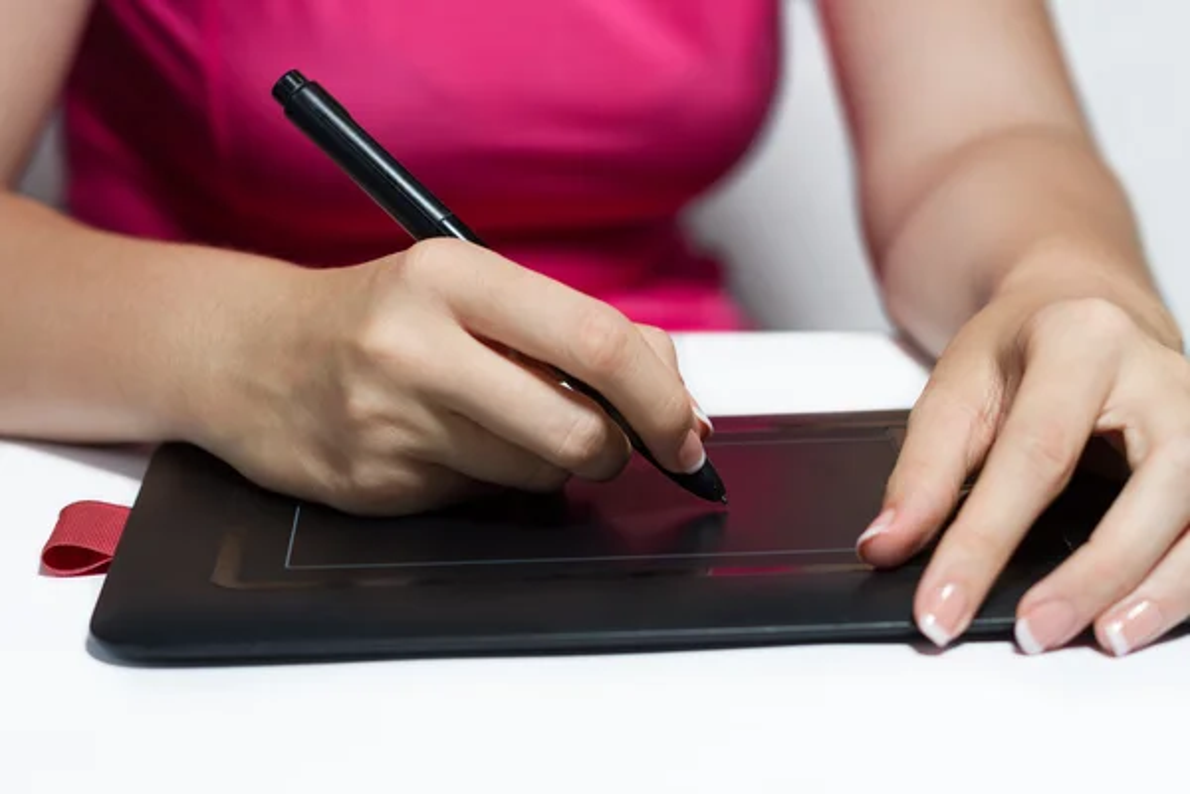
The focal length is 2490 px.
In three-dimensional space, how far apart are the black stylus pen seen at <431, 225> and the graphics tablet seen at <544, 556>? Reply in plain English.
The direct distance between the black stylus pen seen at <431, 225> and the graphics tablet seen at <544, 556> works out to 9.3 centimetres.

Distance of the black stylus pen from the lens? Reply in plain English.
In this image, the depth of the black stylus pen is roughly 62.0 centimetres.

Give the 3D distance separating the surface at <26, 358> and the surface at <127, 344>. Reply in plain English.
The straight-line distance between the surface at <26, 358> and the surface at <127, 344> is 3.4 centimetres.

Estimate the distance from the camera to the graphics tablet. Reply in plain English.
The distance from the camera to the graphics tablet is 58.2 centimetres.

